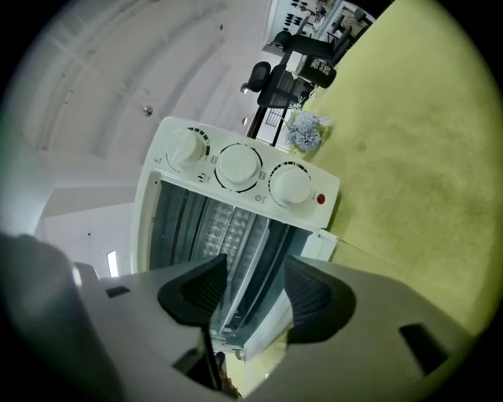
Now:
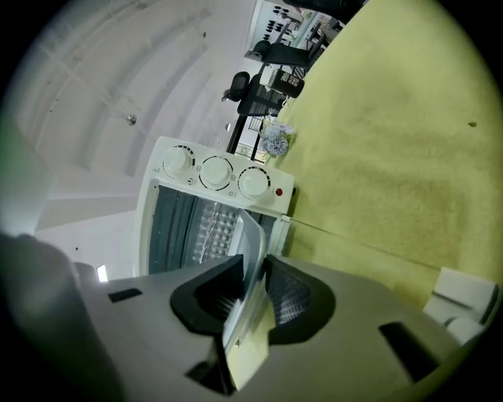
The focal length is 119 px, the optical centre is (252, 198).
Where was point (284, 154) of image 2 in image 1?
[316, 150]
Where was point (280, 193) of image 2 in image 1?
[322, 200]
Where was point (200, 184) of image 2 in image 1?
[216, 183]
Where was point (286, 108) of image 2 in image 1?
[314, 100]
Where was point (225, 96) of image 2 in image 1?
[245, 86]
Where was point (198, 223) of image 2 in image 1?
[210, 224]
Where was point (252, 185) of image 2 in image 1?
[290, 188]
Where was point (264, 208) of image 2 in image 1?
[300, 219]
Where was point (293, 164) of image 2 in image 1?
[328, 163]
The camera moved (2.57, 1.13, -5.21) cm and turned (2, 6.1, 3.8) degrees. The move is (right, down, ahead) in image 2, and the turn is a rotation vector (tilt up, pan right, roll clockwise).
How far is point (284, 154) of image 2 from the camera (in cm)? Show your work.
Match in image 1: (316, 150)
Lens distortion: too large to triangulate
Depth ≈ 35.5 cm
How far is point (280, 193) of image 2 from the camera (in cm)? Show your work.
Match in image 1: (322, 200)
Lens distortion: too large to triangulate
Depth ≈ 20.0 cm
